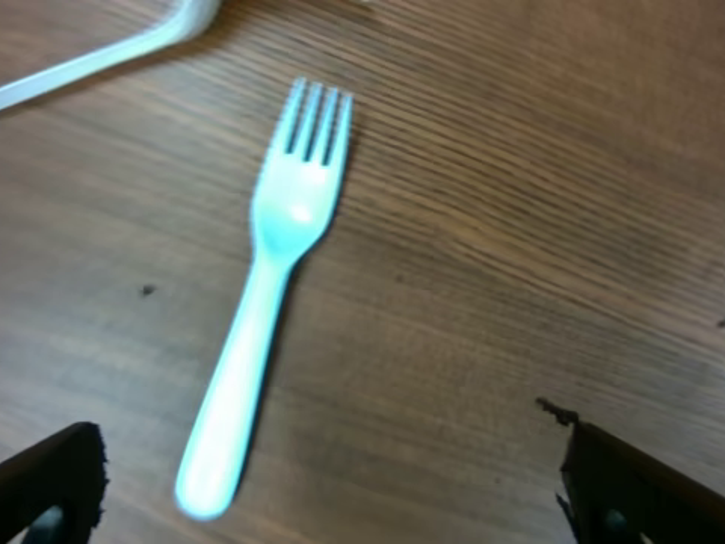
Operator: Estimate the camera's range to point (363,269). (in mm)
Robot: About 169 millimeters from the camera.
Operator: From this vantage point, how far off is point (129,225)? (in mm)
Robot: Close to 166 millimeters.
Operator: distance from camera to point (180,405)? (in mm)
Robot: It's about 178 millimeters away.
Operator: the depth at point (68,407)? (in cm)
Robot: Roughly 17.9 centimeters.
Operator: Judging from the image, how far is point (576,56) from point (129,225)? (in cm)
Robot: Estimated: 15.7 centimeters.
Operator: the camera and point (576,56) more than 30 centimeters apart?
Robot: No
